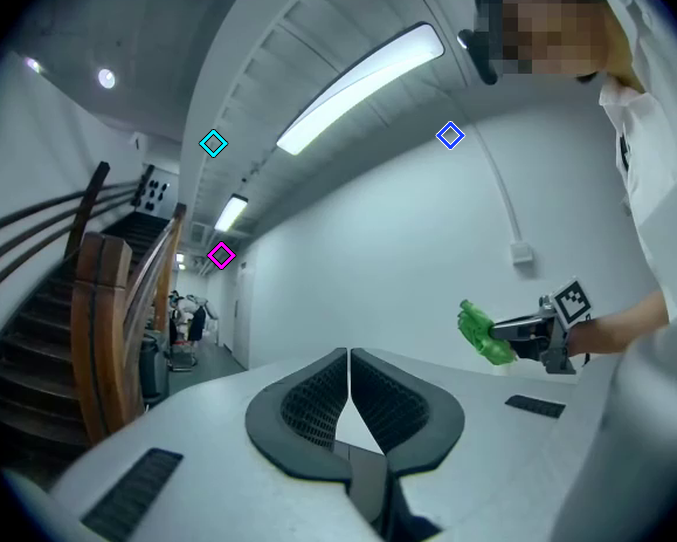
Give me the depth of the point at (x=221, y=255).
3.99 metres
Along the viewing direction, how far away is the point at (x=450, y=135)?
0.80 metres
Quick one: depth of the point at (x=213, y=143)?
1.29 metres
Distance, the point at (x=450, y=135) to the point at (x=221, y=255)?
4.85 metres
